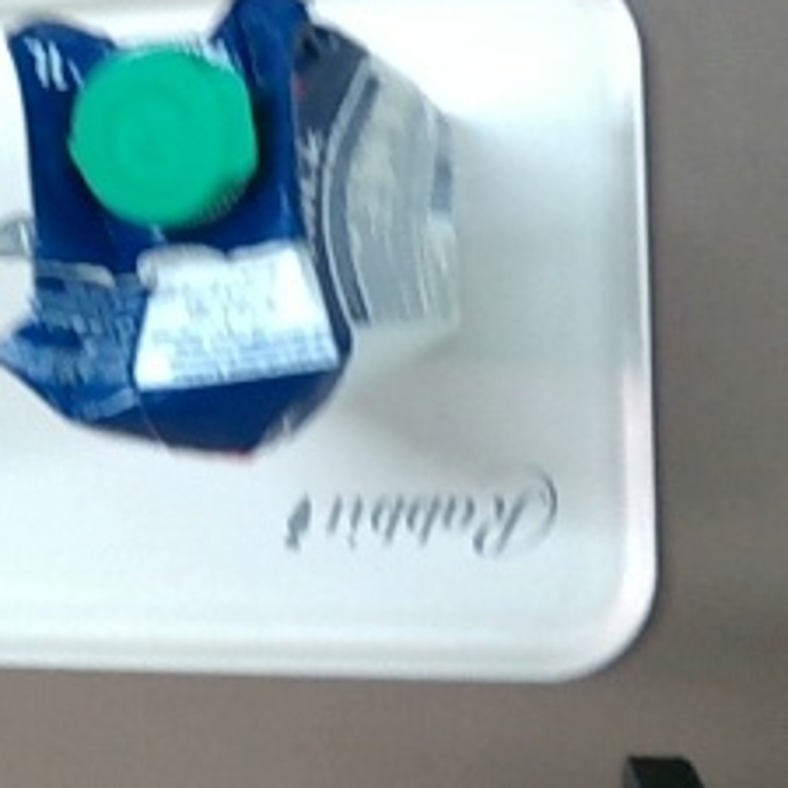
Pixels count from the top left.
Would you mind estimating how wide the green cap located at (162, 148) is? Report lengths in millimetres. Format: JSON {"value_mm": 33}
